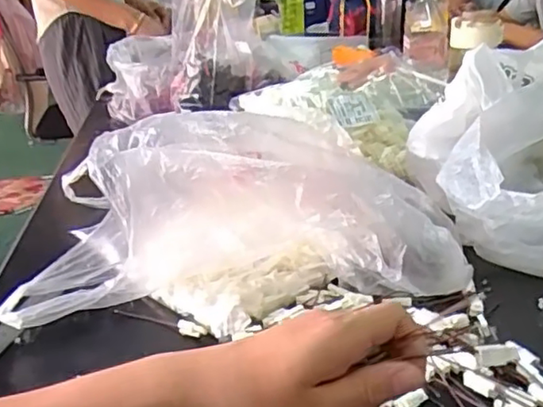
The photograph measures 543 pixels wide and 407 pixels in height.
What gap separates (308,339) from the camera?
33.6cm

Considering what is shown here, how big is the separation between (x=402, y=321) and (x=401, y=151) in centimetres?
51.2

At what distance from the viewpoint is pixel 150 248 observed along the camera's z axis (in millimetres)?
563

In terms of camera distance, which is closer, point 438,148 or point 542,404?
point 542,404

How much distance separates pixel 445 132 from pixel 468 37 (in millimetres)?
326

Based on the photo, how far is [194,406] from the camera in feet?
1.065

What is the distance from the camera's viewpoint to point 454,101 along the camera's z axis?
0.682 m

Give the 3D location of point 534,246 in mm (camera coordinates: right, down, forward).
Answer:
(252, 41, 597)

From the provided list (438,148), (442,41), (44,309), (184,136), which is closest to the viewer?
(44,309)

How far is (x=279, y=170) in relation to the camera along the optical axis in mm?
536

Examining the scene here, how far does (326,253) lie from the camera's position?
585 mm

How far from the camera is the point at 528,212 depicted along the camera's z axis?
56.9 cm

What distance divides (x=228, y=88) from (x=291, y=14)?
51.22 inches

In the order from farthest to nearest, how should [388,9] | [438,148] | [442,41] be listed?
[388,9] → [442,41] → [438,148]

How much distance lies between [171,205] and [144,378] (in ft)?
0.784

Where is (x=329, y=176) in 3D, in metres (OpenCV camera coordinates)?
(0.051, -0.024, 0.553)

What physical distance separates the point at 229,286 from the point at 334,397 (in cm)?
23.8

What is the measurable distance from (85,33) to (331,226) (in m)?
1.645

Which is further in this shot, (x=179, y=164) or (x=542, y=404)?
(x=179, y=164)

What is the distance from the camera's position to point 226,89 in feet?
3.100

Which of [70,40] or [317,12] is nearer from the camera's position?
[70,40]

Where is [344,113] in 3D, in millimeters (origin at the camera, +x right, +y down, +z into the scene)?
(100, -122, 845)

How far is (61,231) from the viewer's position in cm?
76.1
